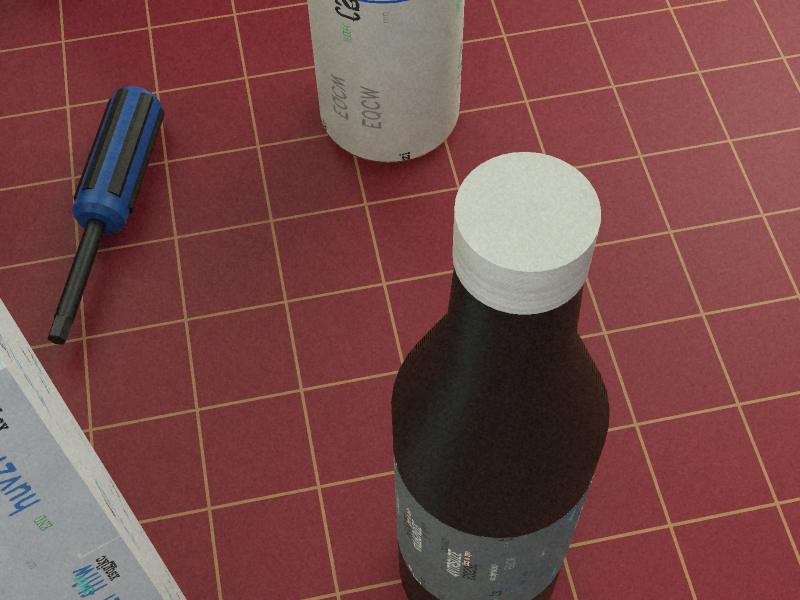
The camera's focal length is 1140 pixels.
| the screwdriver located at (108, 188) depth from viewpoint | 19 inches. |
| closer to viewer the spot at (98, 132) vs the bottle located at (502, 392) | The bottle located at (502, 392). |
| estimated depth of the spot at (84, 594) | 9 inches. |
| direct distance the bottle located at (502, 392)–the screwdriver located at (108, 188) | 11 inches. |
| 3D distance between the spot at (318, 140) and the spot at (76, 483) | 14 inches. |
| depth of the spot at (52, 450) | 7 inches. |
